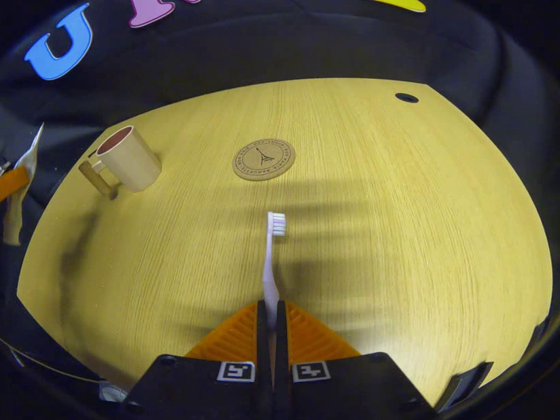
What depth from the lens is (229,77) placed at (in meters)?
0.451

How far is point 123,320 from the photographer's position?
0.188m

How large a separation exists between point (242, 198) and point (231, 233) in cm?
5.5

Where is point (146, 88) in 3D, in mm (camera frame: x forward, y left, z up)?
(438, 366, 392)

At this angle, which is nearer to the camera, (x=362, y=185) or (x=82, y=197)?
(x=362, y=185)

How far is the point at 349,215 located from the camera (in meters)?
0.235

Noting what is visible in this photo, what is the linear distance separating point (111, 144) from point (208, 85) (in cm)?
33.7

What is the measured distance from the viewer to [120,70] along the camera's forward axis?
344 millimetres

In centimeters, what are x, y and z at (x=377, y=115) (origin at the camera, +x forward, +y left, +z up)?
(34.0, -18.3, 19.6)

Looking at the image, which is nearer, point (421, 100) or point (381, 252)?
point (381, 252)

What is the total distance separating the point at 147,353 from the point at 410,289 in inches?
11.59

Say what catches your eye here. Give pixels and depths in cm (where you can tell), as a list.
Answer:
- beige cup [125, 160]: 25.9 cm
- tube [13, 219]
- round cork coaster [264, 160]: 30.5 cm
- pale pink toothbrush [269, 279]

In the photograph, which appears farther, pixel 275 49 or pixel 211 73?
pixel 211 73

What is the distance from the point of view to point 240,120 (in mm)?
388

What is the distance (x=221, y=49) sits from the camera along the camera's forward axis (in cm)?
36.2

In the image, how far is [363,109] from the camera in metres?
0.355

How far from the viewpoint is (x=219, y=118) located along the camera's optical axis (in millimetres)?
407

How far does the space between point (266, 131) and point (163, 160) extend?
7.82 inches
